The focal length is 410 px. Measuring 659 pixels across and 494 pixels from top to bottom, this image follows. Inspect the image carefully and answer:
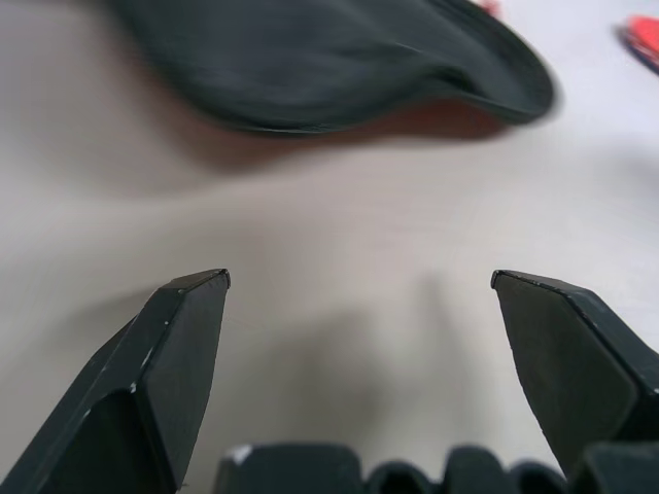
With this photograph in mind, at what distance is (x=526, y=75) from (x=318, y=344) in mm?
229

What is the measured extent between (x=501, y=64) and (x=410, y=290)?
0.612 feet

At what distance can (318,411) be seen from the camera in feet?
0.376

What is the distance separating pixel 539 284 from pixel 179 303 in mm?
72

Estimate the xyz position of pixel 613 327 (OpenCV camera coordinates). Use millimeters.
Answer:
(48, 13, 67)

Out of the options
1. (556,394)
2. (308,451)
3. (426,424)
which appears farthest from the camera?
(426,424)

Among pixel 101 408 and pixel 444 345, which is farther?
pixel 444 345

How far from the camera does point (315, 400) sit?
11.6 cm

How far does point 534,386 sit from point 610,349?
0.078ft

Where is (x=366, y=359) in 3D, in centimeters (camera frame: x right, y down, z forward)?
(1.2, 3.5, 12.8)

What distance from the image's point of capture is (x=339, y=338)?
13.1 cm

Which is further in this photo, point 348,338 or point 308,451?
point 348,338

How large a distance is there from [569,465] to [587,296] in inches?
1.19

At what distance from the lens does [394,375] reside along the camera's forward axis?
128 millimetres

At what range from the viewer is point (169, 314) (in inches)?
2.75

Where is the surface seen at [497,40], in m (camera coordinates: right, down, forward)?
(0.112, -0.139, 0.266)

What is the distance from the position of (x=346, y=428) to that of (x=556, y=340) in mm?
63

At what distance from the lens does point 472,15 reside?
0.902 feet

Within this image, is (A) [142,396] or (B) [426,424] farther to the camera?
(B) [426,424]

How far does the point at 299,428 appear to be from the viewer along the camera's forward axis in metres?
0.110

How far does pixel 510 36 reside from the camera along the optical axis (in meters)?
0.269

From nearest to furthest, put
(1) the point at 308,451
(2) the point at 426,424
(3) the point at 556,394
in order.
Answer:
(1) the point at 308,451 → (3) the point at 556,394 → (2) the point at 426,424

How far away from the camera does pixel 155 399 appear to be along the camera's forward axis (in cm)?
6.2
